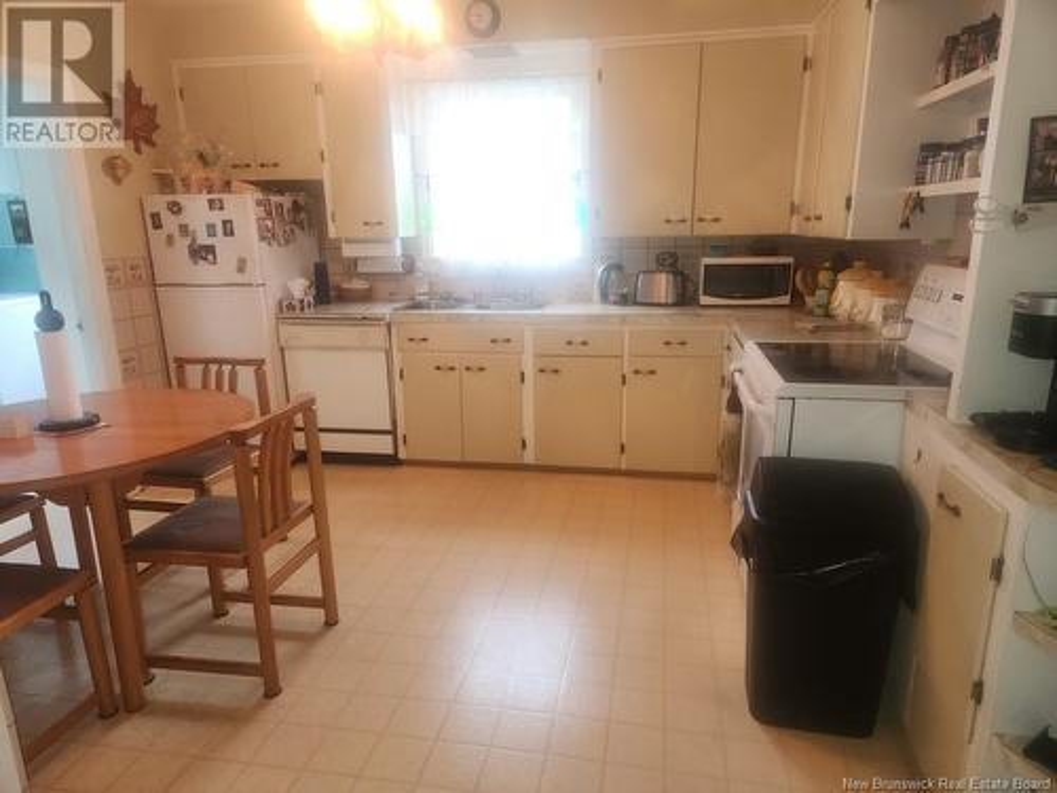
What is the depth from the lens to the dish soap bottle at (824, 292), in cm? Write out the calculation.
Opposite edges: (829, 262), (818, 315)
Real size across the view ~ 27.0 cm
Size in the image = sqrt((829 - 818)**2 + (315 - 262)**2) = 54 px
Focal length ~ 650 px
Depth = focal length * real size / size in the image = 650 * 27.0 / 54 = 325.0 cm
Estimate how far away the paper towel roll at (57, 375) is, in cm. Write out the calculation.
Opposite edges: (53, 331), (66, 421)
Real size across the view ~ 28.6 cm
Size in the image = sqrt((66 - 53)**2 + (421 - 331)**2) = 91 px
Depth = focal length * real size / size in the image = 650 * 28.6 / 91 = 204.3 cm
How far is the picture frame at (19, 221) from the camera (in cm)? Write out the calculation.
Opposite edges: (14, 197), (23, 246)
Real size across the view ~ 34.5 cm
Size in the image = sqrt((23 - 14)**2 + (246 - 197)**2) = 50 px
Depth = focal length * real size / size in the image = 650 * 34.5 / 50 = 448.5 cm
